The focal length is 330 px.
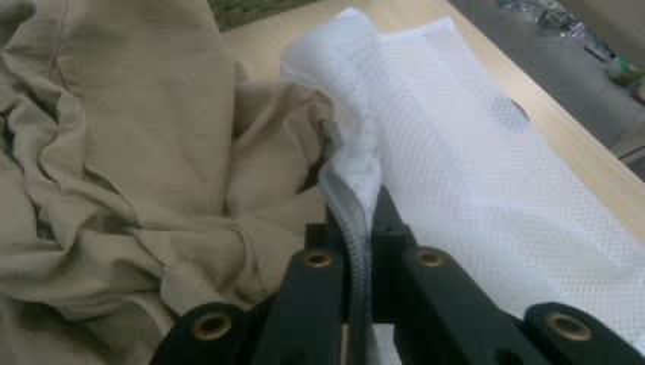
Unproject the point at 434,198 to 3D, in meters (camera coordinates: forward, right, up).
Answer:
(0.269, 0.091, -0.013)

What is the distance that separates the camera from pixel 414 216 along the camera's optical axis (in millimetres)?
253

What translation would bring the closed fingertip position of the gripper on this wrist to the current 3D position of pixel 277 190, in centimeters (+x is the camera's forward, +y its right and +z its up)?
(7.4, -3.4, 0.2)

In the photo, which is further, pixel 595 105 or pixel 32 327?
pixel 595 105

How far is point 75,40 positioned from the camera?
0.173 meters

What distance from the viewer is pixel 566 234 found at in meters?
0.285

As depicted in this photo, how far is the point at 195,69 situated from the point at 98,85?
0.170ft

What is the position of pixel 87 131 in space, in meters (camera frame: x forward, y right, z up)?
(0.168, -0.120, 0.026)

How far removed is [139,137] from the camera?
0.590ft

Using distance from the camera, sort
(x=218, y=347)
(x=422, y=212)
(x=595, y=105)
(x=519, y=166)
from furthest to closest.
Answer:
(x=595, y=105)
(x=519, y=166)
(x=422, y=212)
(x=218, y=347)

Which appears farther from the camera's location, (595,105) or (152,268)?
(595,105)

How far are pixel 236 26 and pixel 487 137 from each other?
275mm

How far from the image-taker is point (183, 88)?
7.44 inches

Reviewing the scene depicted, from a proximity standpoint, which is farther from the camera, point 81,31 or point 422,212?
point 422,212

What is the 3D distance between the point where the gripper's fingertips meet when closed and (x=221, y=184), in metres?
0.101

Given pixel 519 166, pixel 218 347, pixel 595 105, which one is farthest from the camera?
pixel 595 105

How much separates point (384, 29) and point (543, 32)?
1461 mm

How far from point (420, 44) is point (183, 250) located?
34.7 centimetres

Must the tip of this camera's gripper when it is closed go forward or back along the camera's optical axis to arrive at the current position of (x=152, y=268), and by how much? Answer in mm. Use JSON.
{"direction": "forward", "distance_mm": 26}

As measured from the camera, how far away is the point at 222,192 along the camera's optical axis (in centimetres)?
18.9

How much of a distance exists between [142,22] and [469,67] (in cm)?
33.7

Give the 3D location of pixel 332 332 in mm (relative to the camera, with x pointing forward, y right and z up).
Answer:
(50, 2, -23)

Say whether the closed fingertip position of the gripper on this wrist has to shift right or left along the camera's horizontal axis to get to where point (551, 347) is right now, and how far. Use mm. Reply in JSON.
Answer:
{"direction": "right", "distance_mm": 26}

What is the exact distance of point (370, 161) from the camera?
9.5cm

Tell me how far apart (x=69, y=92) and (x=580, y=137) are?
481 mm

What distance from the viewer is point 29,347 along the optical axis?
0.139m

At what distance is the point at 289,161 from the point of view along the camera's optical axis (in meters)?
0.193
